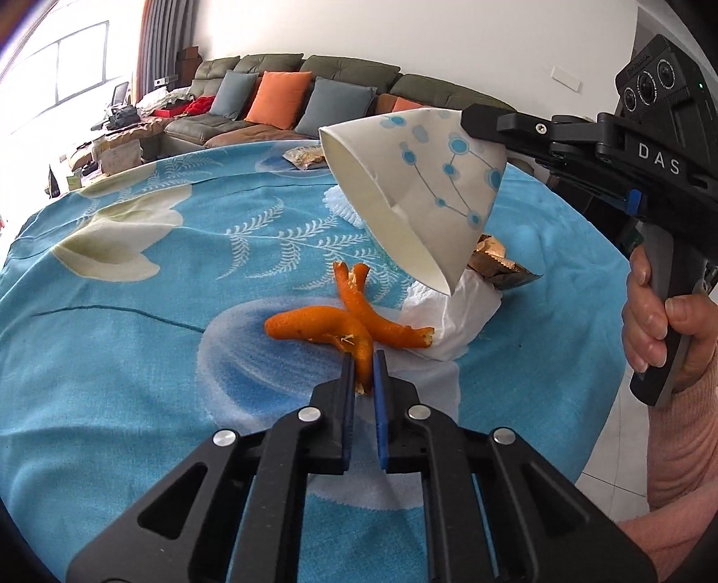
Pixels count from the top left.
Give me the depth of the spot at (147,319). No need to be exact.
5 inches
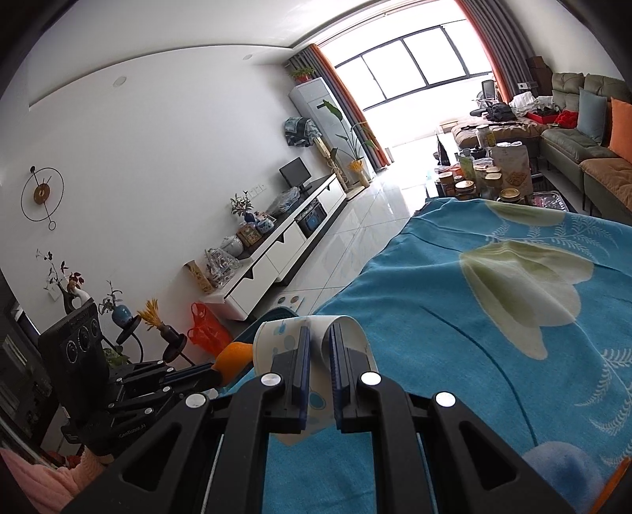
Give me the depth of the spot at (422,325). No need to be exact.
8 inches
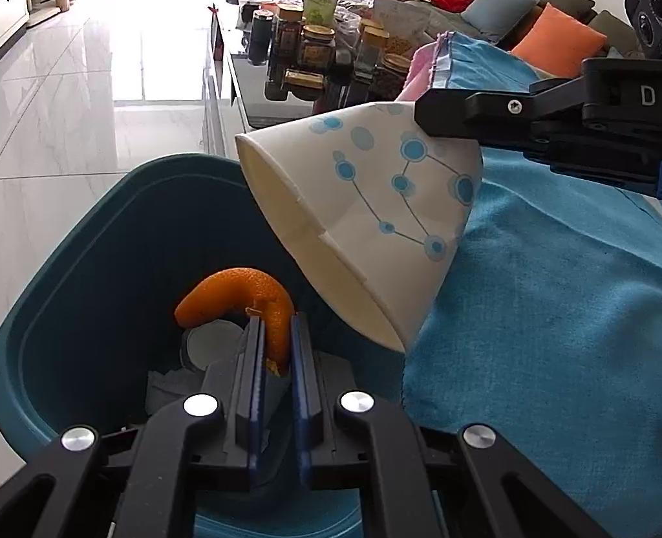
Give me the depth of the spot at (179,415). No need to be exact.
3 inches
